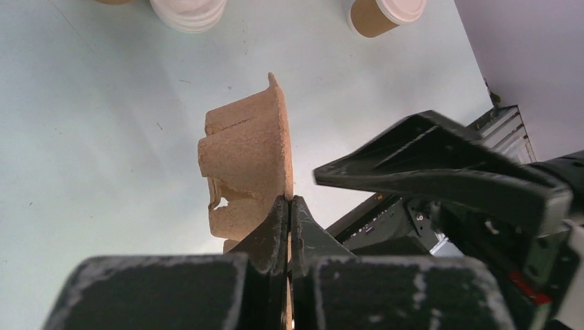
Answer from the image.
remaining TCP advance to the cup seen at (376, 15)? Use centimetres. Answer in a sentence.
=> Moving straight along its axis, the tool tip reaches the level of the cup seen at (376, 15) after 36.5 centimeters.
Is 20 centimeters more than the distance from the fingertips to the white plastic lid seen at (400, 16)? (yes/no)
=> no
